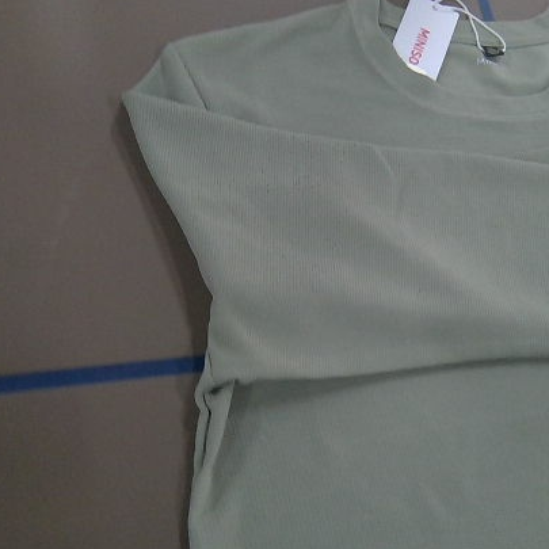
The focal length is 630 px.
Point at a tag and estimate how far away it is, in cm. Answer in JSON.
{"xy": [423, 35], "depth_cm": 47.9}
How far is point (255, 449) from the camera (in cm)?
34.4
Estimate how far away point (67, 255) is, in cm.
35.5
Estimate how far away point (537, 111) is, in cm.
48.3
